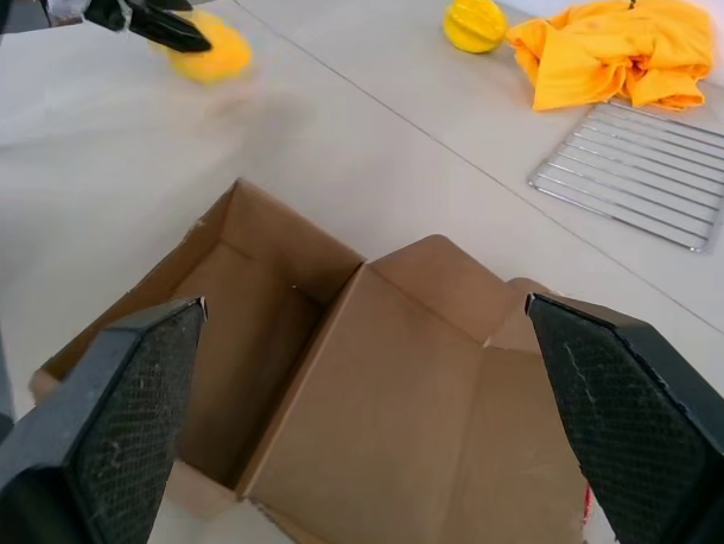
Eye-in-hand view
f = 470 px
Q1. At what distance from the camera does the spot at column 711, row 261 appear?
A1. 35.4 cm

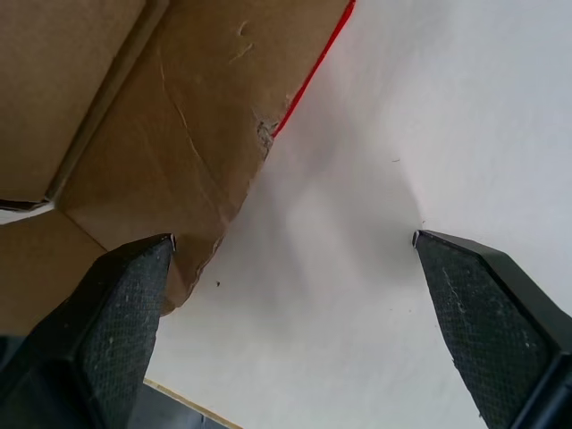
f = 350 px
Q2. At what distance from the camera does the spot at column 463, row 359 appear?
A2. 7.9 cm

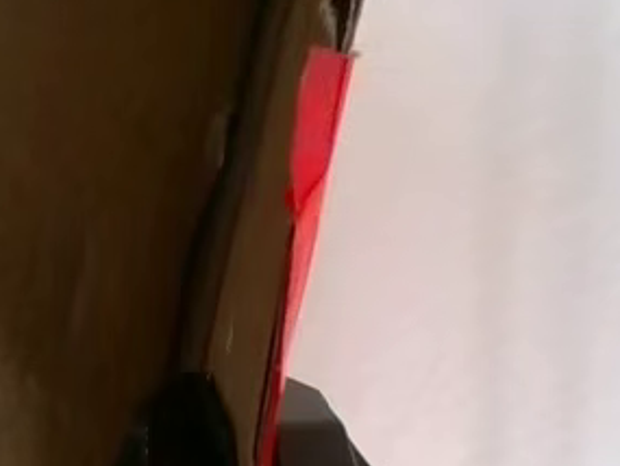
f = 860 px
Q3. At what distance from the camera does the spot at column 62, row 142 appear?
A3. 9.1 cm

